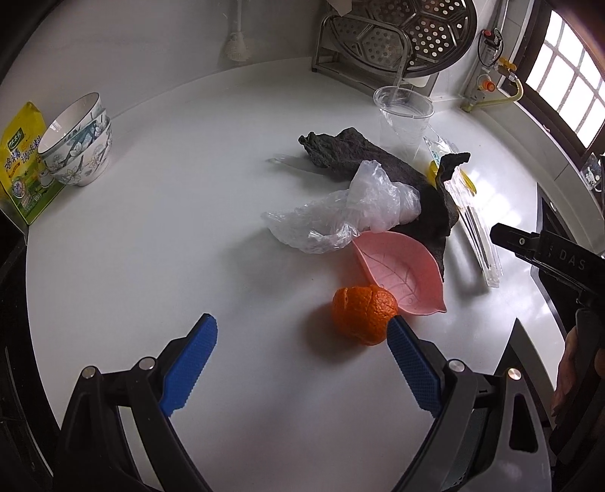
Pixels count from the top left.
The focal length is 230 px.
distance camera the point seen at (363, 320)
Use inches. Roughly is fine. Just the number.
5

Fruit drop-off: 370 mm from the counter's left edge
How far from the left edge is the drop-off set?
370 mm

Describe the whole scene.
A white countertop holds an orange fruit, a pink dish, a crumpled clear plastic bag and a dark cloth. Stacked bowls and a yellow package stand at the left, and a rack with a dark perforated tray is at the back. Two black gripper jaws with blue pads reach in from the bottom.

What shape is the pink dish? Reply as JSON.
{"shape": "leaf"}

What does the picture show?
A gripper is held over a white counter with a fruit, a pink dish, a plastic bag, a dark cloth and some stacked bowls.

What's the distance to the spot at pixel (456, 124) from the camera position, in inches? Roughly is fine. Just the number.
16

